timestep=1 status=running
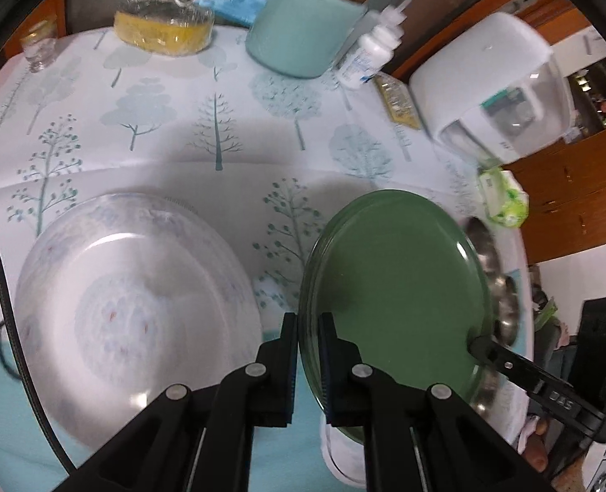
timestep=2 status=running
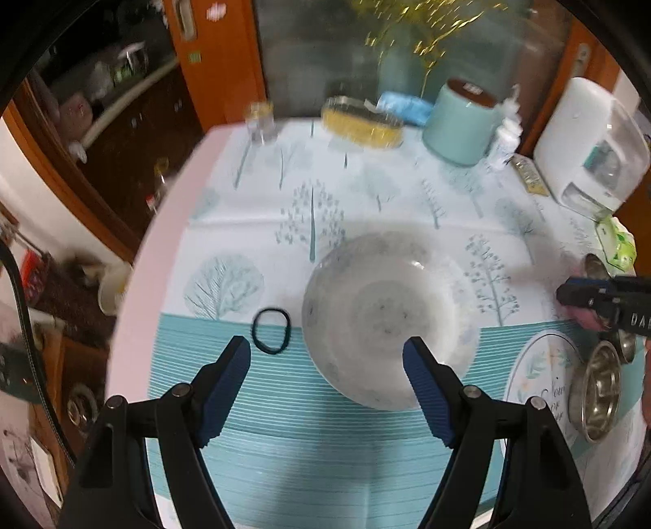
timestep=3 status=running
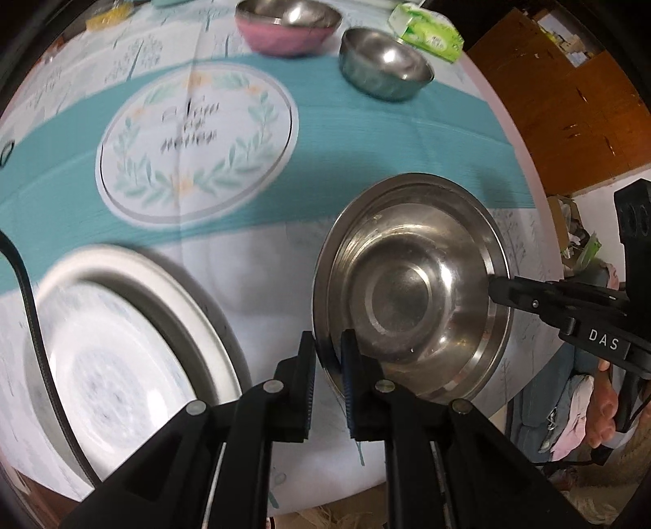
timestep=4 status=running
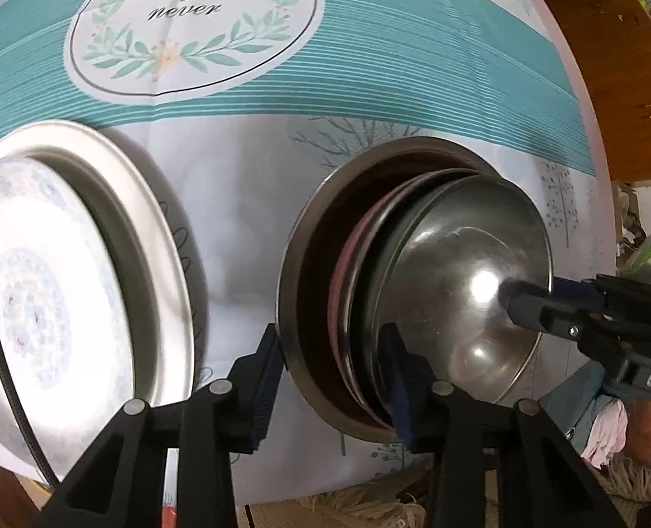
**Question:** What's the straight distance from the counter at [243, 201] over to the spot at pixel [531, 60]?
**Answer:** ~14.6 inches

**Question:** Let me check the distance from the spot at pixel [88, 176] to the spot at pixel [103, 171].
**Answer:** ~0.4 inches

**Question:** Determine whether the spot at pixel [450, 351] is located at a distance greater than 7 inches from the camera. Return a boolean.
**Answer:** false

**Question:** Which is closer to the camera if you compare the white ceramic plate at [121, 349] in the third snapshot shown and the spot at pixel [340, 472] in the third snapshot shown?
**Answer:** the white ceramic plate at [121, 349] in the third snapshot shown

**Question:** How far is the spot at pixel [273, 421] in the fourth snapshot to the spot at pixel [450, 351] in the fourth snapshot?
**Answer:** ~4.3 inches

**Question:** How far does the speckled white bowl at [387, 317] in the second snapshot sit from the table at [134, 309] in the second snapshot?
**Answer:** ~12.4 inches

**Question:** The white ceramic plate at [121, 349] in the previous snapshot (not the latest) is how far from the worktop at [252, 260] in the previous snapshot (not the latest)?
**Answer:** ~4.6 inches

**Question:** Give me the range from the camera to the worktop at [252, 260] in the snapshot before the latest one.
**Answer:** ~6.9 inches

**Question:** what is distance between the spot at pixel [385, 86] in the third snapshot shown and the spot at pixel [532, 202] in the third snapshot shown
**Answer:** ~12.6 inches

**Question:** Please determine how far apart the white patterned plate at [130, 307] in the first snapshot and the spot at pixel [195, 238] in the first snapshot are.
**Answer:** ~2.6 inches

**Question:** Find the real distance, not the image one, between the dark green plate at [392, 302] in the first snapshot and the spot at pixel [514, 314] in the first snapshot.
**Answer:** ~12.3 inches

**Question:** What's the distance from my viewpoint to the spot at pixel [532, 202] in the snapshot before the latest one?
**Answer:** ~11.9 inches

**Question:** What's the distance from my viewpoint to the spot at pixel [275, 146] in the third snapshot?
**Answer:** ~7.5 inches

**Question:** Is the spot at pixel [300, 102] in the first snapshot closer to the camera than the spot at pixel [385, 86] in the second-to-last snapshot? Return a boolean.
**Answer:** false

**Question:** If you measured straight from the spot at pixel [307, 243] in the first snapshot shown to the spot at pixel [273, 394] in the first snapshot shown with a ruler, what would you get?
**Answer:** ~5.7 inches

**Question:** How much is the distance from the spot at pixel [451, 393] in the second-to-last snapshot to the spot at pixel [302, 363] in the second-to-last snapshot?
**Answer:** ~4.8 inches

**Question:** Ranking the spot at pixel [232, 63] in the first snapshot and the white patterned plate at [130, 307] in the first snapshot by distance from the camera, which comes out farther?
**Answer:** the spot at pixel [232, 63] in the first snapshot

